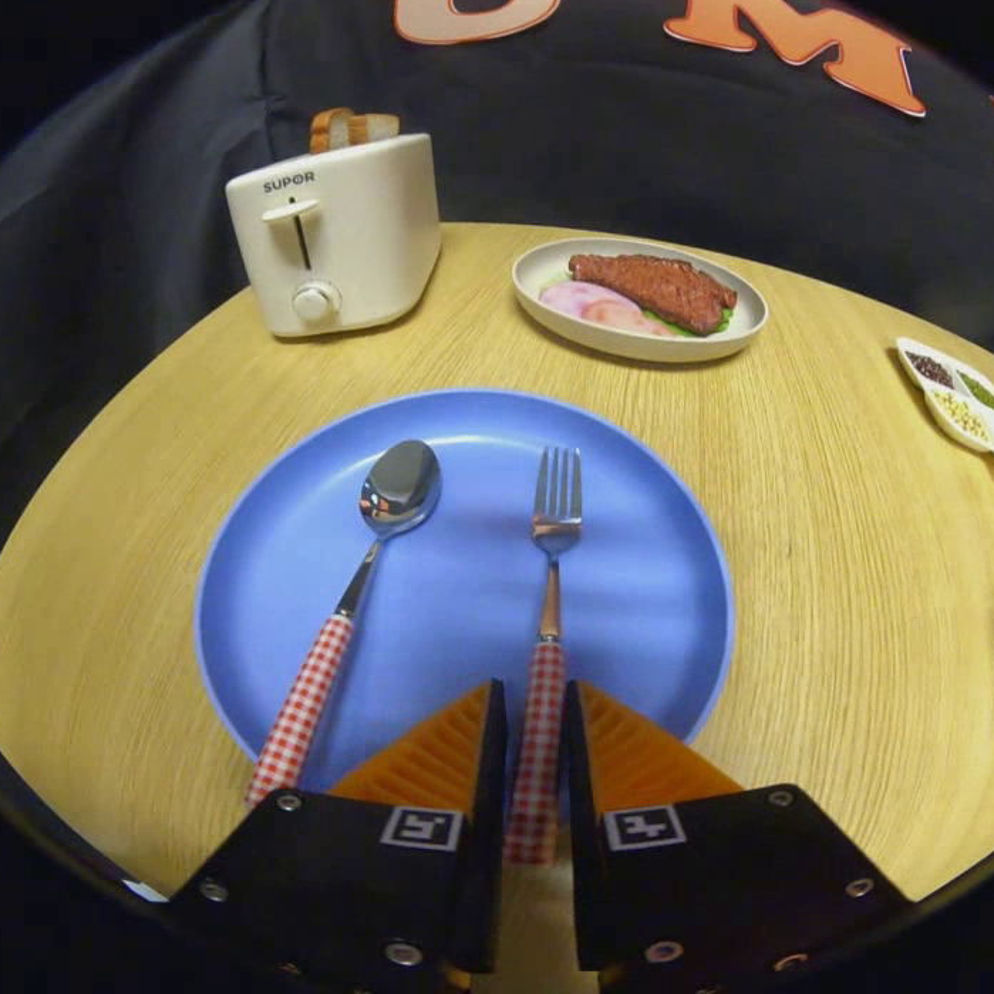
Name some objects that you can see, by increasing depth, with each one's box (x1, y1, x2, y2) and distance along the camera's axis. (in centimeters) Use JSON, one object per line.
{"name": "blue plate", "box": [195, 390, 734, 791], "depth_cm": 18.5}
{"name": "fork with checkered handle", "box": [505, 447, 582, 865], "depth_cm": 19.9}
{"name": "spoon with checkered handle", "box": [246, 439, 441, 806], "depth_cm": 20.4}
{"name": "white toaster", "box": [226, 134, 441, 337], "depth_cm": 24.1}
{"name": "cooked meat steak", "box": [569, 255, 737, 334], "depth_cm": 32.4}
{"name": "small white plate", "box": [512, 237, 768, 363], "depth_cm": 36.9}

